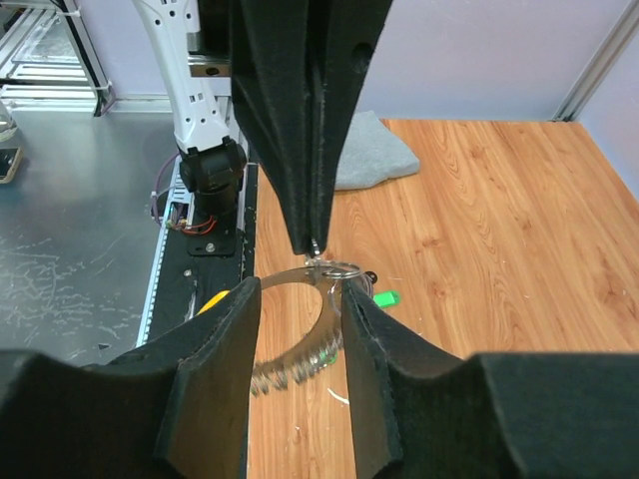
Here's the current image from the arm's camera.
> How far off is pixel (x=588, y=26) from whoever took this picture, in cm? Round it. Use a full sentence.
Measured from the camera, pixel (x=588, y=26) is 75 centimetres away.
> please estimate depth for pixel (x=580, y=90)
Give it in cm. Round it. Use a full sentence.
The depth of pixel (x=580, y=90) is 85 centimetres.
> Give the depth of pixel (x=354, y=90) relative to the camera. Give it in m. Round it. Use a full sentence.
Relative to the camera, pixel (x=354, y=90) sits at a depth of 0.13 metres.
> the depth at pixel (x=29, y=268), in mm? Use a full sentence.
Along the camera's viewing axis, pixel (x=29, y=268) is 556 millimetres out.
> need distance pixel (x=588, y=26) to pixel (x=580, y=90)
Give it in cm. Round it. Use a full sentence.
A string stretched from pixel (x=588, y=26) to pixel (x=580, y=90) would measure 14 centimetres.
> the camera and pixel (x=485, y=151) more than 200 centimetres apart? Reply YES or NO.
NO
